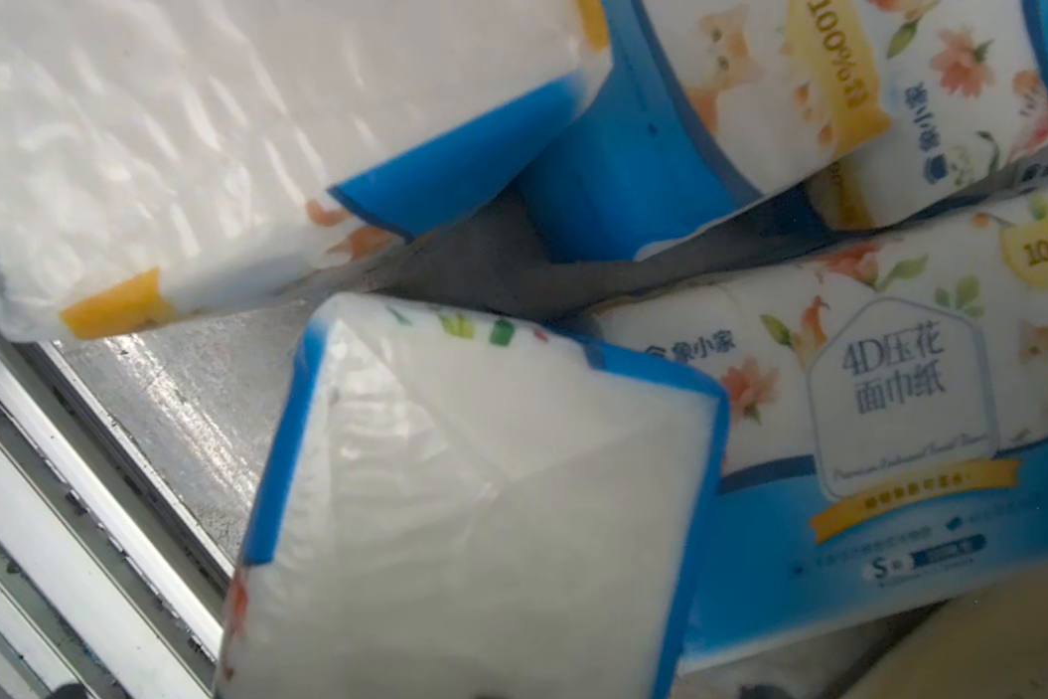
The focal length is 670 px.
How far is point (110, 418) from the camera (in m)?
0.225
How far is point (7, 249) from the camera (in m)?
0.090
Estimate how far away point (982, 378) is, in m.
0.172
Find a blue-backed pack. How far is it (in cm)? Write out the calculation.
Position in the image: (468, 563)
Endpoints: (234, 585), (669, 688)
Size in the image = sqrt((669 - 234)^2 + (688 - 585)^2) = 447 px
Real size ≈ 6.7 cm
Depth = focal length * real size / size in the image = 670 * 6.7 / 447 = 10.0 cm
